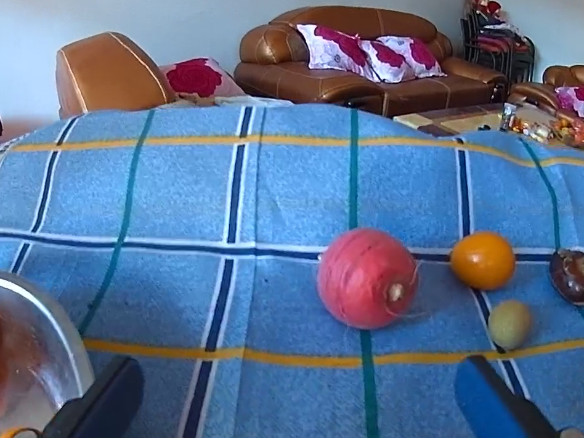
Check whether the width of the red round fruit at pixel column 368, row 273 is under 3.8 cm. no
The small yellow fruit at pixel column 509, row 326 to the metal bowl at pixel column 26, row 332, how far in cm? 25.4
Range to the red round fruit at pixel column 368, row 273 in cm? 16.9
